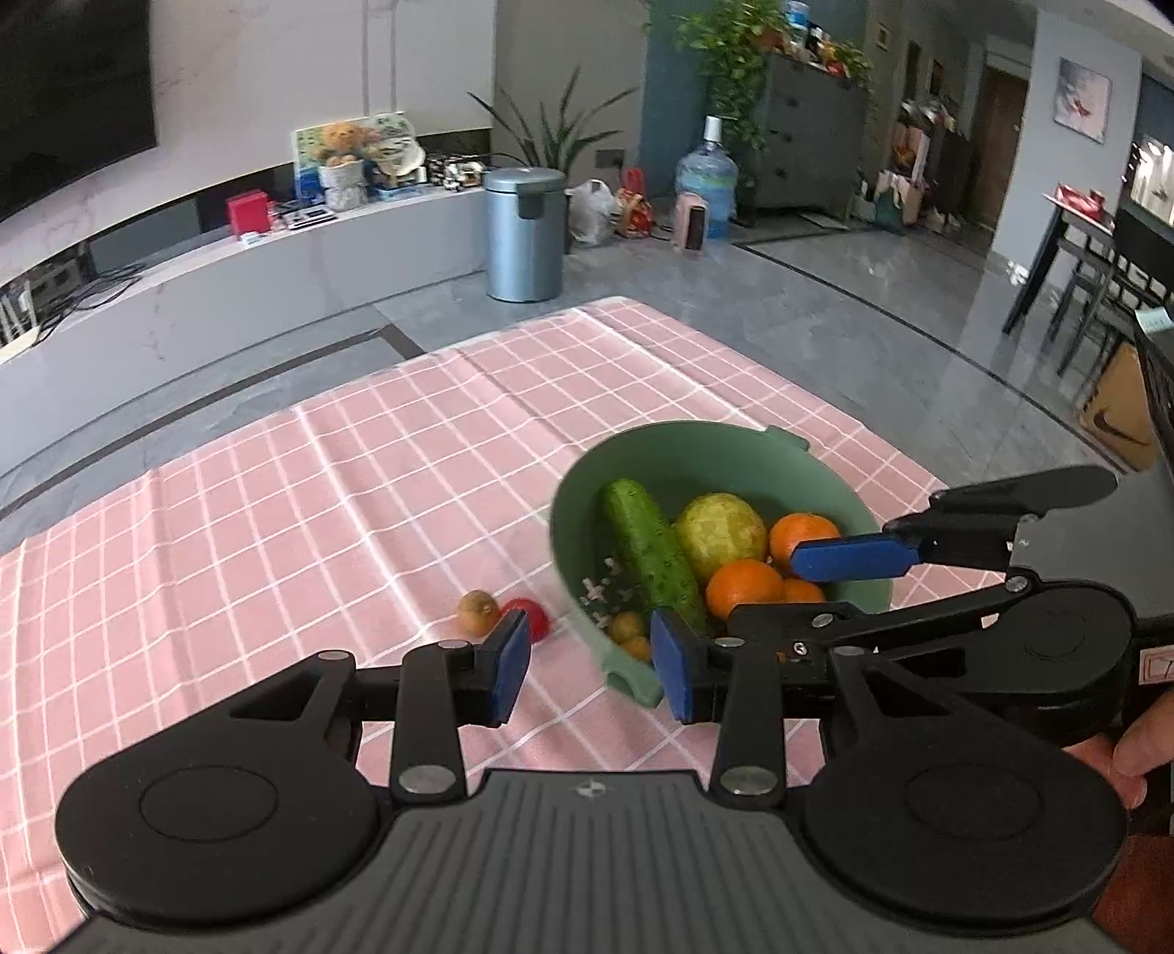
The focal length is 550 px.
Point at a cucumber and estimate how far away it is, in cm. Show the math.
Location: (650, 551)
Edge pixels: (630, 569), (679, 547)
Span in pixels = √((679 - 630)² + (569 - 547)²) = 54 px
Real span ≈ 3.0 cm
Depth = focal length · real span / span in pixels = 550 · 3.0 / 54 = 30.6 cm
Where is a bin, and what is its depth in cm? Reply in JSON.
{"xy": [523, 200], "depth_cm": 136.3}
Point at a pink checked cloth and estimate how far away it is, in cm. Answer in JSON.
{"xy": [344, 518], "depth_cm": 38.4}
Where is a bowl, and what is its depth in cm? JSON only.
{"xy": [682, 461], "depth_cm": 36.5}
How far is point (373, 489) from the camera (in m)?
0.41
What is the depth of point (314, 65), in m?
1.14
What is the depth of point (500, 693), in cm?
10.9
